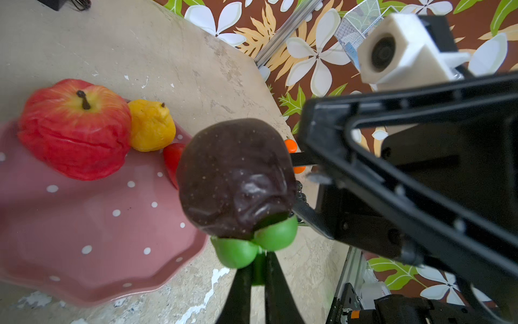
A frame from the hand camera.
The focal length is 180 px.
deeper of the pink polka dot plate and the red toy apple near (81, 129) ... The pink polka dot plate
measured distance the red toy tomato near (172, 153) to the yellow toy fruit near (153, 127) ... 0.04 meters
